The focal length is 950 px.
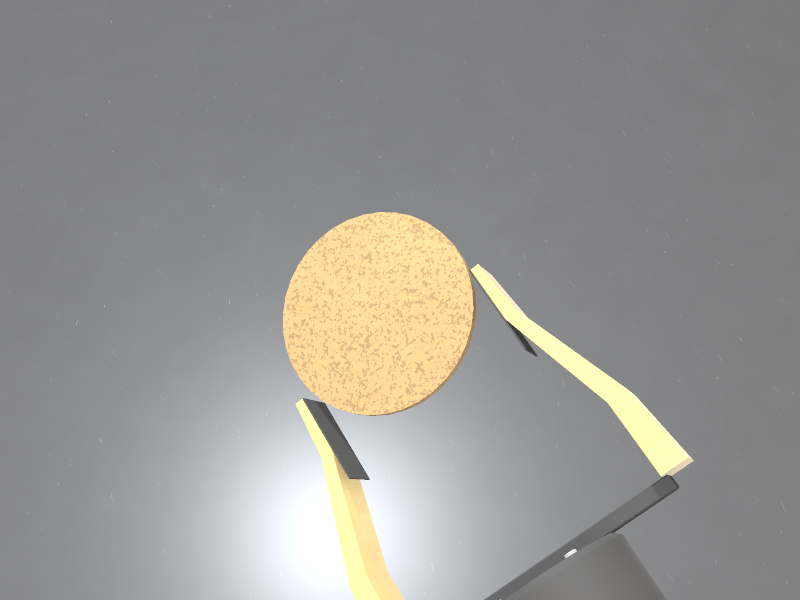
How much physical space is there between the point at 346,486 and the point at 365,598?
4.6 cm

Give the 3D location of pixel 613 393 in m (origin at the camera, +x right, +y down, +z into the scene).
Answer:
(0.081, 0.036, 0.360)

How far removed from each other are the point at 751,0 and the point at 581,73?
0.38 metres

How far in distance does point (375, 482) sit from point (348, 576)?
81.9 centimetres

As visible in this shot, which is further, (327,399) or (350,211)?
(350,211)

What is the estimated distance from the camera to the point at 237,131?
1.57 meters

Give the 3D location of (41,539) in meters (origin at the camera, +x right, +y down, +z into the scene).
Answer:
(-0.442, 0.295, 1.165)

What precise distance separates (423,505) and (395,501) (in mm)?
35

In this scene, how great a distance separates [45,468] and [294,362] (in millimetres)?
916

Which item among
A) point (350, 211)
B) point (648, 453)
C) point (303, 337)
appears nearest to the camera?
point (648, 453)

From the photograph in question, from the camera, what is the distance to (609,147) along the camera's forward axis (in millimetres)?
1519

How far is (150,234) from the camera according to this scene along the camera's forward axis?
1.45 metres

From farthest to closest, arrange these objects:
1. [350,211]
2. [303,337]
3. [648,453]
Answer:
[350,211] > [303,337] > [648,453]

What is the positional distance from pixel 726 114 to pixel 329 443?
4.382 ft

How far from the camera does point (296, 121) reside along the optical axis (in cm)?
157.7

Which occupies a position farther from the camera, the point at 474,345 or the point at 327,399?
the point at 474,345

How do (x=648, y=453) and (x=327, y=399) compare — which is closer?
(x=648, y=453)

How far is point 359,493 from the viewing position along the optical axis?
0.41 metres

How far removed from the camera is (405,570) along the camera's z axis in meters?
1.13

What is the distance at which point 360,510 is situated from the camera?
402 millimetres

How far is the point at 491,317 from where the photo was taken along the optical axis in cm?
133.5

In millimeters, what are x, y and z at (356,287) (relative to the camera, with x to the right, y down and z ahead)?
(-19, -6, 420)

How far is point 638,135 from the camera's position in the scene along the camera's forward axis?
1.53 metres
